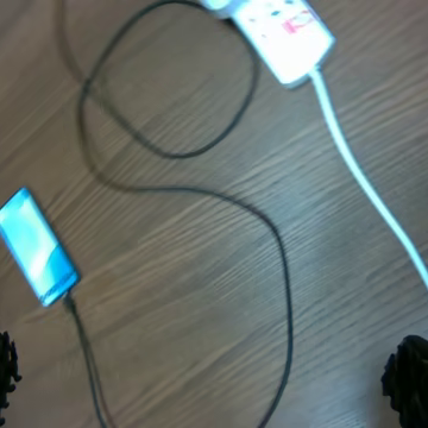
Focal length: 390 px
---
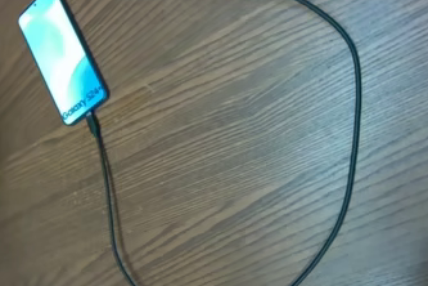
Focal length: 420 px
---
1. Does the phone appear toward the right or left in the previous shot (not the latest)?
Left.
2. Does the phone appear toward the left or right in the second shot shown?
Left.
